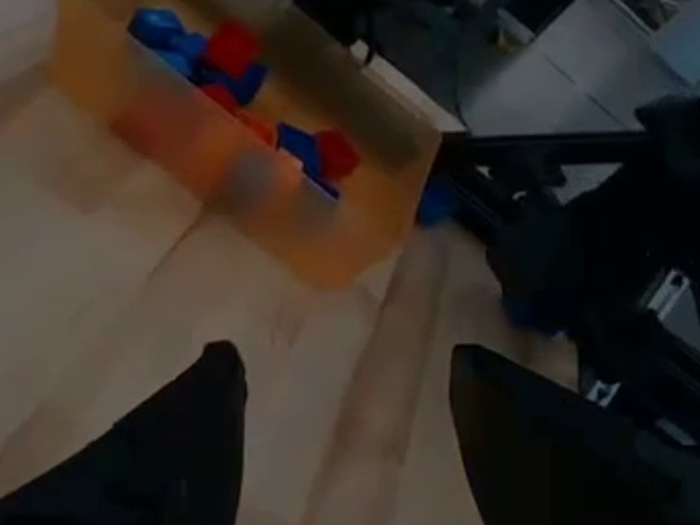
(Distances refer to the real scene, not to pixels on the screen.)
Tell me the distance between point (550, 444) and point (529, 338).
20.2 in

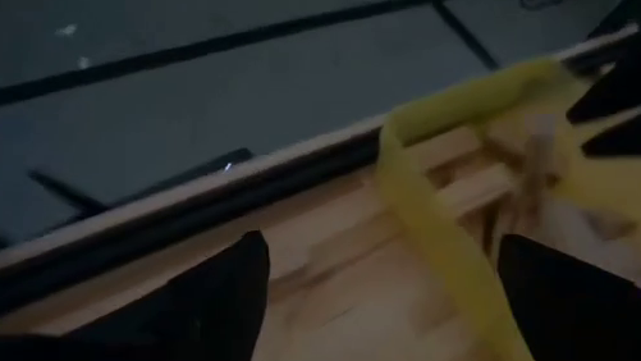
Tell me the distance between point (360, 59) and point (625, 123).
58.7 in

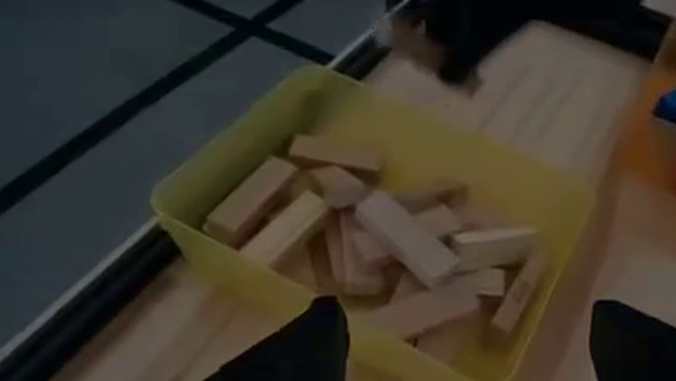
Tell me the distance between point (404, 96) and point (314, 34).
65.3 in

